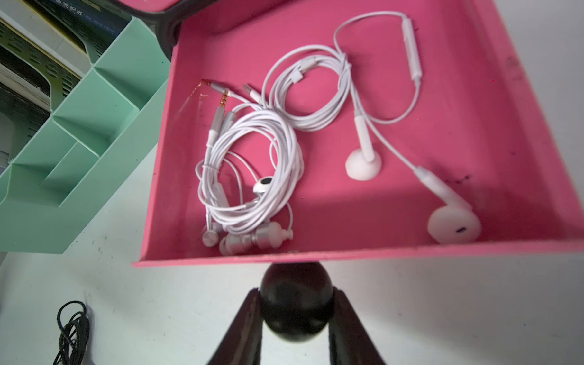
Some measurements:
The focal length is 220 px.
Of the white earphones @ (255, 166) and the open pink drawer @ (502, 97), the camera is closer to the open pink drawer.
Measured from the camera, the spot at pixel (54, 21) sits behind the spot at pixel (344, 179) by 18.1 cm.
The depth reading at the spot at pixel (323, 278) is 8.9 cm.
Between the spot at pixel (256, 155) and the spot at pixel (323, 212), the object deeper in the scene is the spot at pixel (256, 155).
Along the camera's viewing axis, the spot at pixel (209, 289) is 20.4 cm out.
